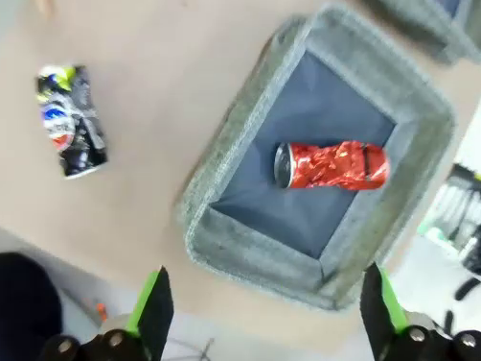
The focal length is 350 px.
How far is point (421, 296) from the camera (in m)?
0.56
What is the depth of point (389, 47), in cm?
31.2
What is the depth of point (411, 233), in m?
0.48
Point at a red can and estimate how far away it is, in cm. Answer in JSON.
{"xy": [332, 164], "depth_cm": 36.6}
